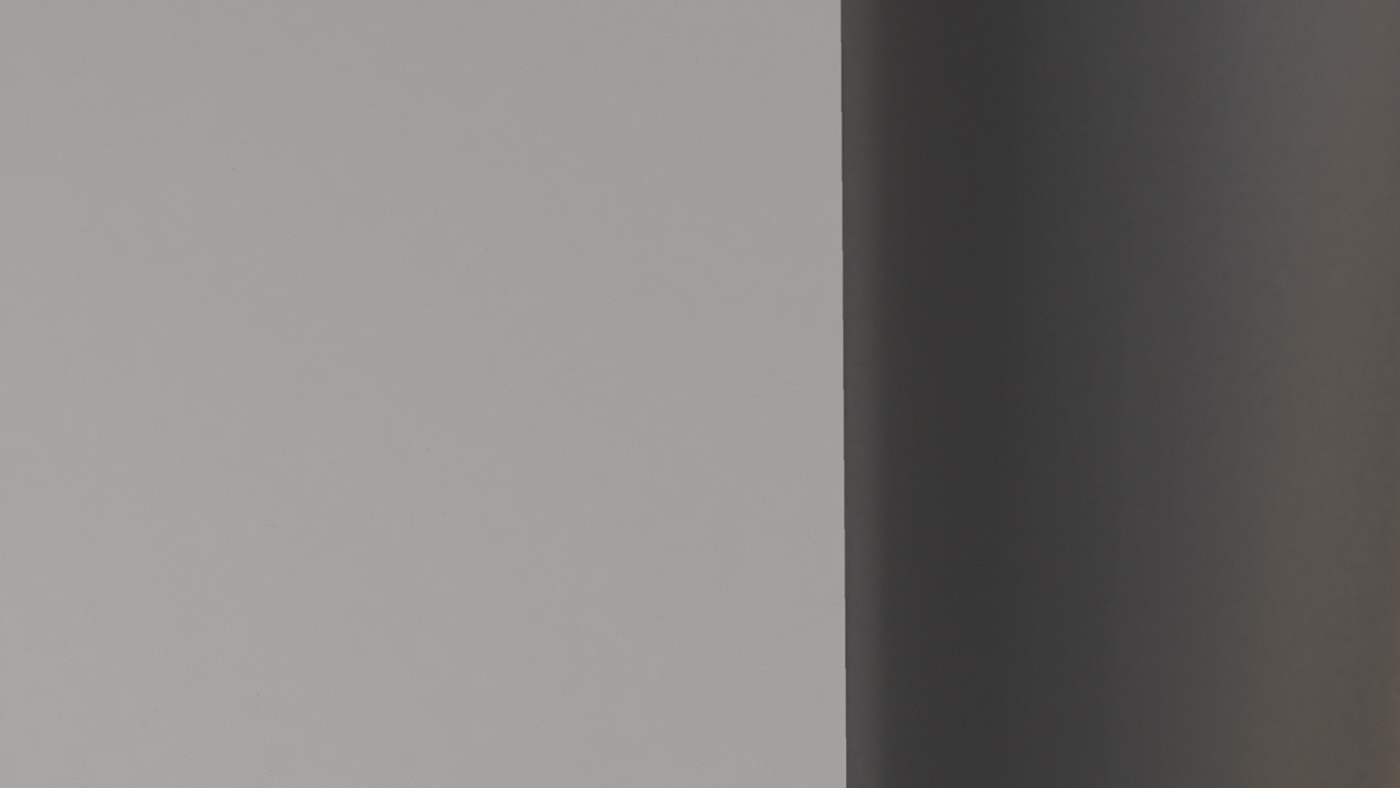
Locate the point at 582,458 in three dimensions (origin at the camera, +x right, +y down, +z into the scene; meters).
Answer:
(-0.075, 0.041, 2.476)

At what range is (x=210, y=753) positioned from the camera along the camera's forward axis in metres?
2.243

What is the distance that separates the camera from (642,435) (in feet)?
8.190

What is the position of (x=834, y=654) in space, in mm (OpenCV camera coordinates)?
(80, 156, 2322)

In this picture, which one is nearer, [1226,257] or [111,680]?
[1226,257]

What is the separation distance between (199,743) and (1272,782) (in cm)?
187.0

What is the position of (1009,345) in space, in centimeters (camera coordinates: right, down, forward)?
(3.1, -0.5, 39.1)

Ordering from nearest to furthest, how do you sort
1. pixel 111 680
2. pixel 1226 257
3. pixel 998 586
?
pixel 1226 257 → pixel 998 586 → pixel 111 680

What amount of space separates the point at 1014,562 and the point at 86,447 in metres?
2.116

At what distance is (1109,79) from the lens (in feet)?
1.215

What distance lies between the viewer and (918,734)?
0.430 meters

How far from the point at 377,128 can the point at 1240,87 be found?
2443 mm

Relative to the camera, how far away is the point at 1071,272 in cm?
38.4

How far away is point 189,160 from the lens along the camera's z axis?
275.4 centimetres

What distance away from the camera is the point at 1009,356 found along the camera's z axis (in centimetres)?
39.2

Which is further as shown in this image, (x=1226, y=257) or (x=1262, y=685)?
(x=1262, y=685)

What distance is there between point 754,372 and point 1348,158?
217.4 centimetres

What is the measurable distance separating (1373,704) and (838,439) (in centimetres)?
206.8

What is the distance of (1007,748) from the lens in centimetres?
42.0

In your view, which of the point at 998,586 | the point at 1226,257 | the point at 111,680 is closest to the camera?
the point at 1226,257

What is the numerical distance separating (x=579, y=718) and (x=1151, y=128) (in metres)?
1.915

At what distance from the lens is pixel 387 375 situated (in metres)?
2.546
